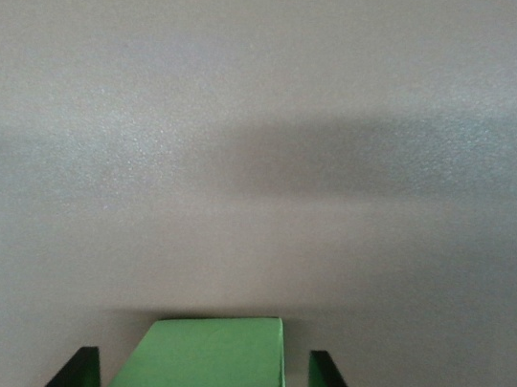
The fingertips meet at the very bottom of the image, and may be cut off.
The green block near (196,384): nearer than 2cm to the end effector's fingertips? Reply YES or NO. NO
